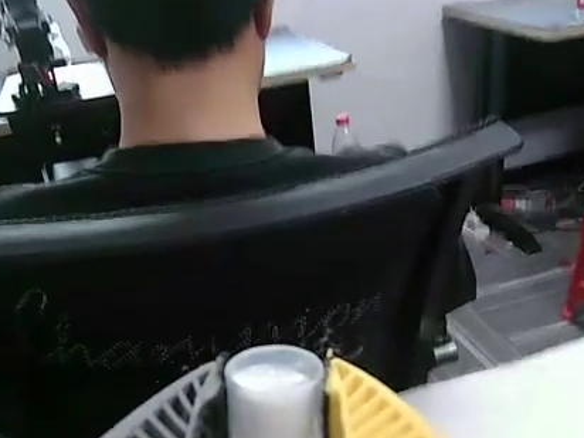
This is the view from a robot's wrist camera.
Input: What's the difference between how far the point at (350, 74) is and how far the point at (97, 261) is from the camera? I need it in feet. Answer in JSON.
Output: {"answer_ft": 5.3}
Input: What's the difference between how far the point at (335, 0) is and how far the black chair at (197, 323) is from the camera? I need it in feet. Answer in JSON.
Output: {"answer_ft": 4.7}
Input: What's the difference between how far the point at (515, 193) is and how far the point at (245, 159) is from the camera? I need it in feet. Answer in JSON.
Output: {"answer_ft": 5.5}
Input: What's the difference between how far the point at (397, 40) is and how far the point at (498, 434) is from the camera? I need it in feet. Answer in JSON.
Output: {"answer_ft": 5.3}
